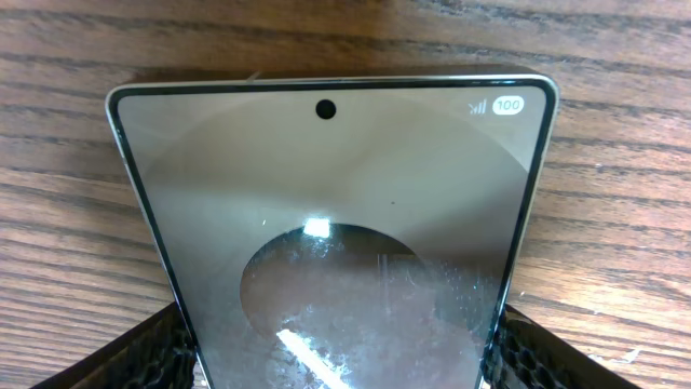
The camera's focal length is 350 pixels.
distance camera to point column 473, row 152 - 0.07 m
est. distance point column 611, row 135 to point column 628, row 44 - 0.02 m
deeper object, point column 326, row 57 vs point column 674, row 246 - point column 674, row 246
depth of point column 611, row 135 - 0.07 m
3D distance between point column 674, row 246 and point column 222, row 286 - 0.11 m
